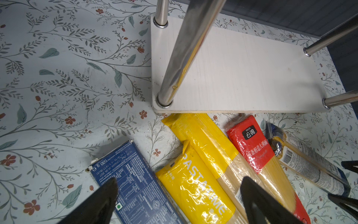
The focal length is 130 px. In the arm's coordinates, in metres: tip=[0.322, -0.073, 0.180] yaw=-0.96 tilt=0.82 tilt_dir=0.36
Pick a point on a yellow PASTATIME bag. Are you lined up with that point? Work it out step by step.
Yellow PASTATIME bag: pixel (193, 186)
Spot straight below the gripper: (155, 167)
Error right in the image ≈ 0.068 m
Error up in the image ≈ -0.030 m
Image right, in the arm's axes = (cos(yaw), sin(yaw)) = (cos(-0.96), sin(-0.96)) = (0.574, -0.819)
Image up, in the arm's axes = (-sin(yaw), cos(yaw)) = (0.819, 0.574)
Move = error right × image right + error up × image up = 0.068 × (0.574, -0.819) + (-0.030) × (0.819, 0.574) = (0.014, -0.073) m
Goal = tip + move = (0.322, -0.073) + (0.014, -0.073) = (0.336, -0.146) m
Length of the move = √(0.014² + (-0.073)²) = 0.074 m
Lined up (within 0.02 m)? 0.074 ≥ 0.02, so no
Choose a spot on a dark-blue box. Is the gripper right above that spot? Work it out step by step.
Dark-blue box: pixel (139, 186)
Spot straight below the gripper: (155, 167)
Error right in the image ≈ -0.028 m
Error up in the image ≈ -0.023 m
Image right, in the arm's axes = (cos(yaw), sin(yaw)) = (cos(-0.96), sin(-0.96)) = (0.574, -0.819)
Image up, in the arm's axes = (-sin(yaw), cos(yaw)) = (0.819, 0.574)
Move = error right × image right + error up × image up = -0.028 × (0.574, -0.819) + (-0.023) × (0.819, 0.574) = (-0.035, 0.010) m
Goal = tip + move = (0.322, -0.073) + (-0.035, 0.010) = (0.287, -0.063) m
Length of the move = √((-0.035)² + 0.010²) = 0.036 m
Lined up (within 0.02 m)? 0.036 ≥ 0.02, so no
